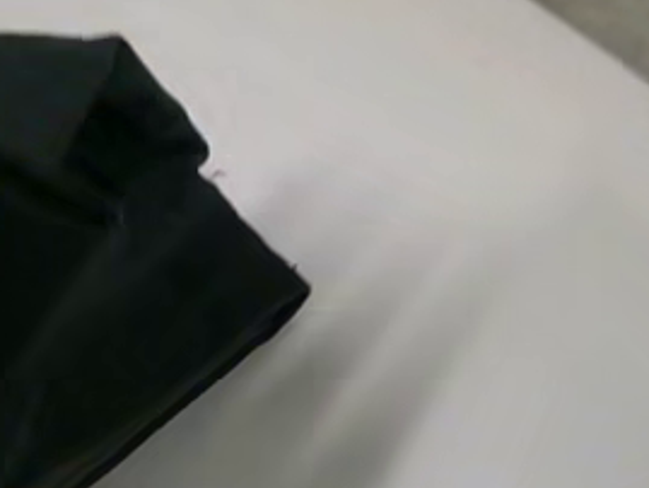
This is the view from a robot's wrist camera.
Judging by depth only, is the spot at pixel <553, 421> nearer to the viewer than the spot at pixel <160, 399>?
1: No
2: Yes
1
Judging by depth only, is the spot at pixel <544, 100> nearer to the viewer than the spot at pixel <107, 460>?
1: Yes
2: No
2
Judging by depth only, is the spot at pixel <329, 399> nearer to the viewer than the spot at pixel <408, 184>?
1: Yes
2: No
1
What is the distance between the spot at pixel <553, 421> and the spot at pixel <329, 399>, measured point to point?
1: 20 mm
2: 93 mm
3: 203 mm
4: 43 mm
2
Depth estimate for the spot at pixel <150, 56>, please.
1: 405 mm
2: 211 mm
1
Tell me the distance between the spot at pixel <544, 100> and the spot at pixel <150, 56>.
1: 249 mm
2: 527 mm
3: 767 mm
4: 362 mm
1
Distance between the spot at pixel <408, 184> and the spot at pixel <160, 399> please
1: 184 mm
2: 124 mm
1
